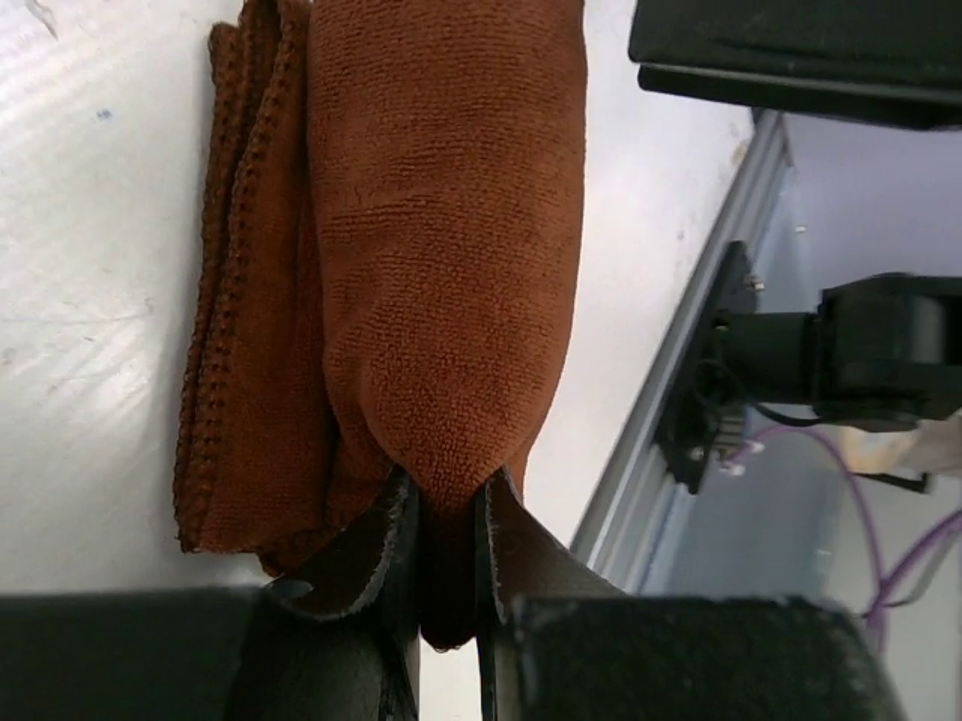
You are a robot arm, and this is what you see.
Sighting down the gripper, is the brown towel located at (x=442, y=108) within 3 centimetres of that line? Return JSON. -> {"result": false}
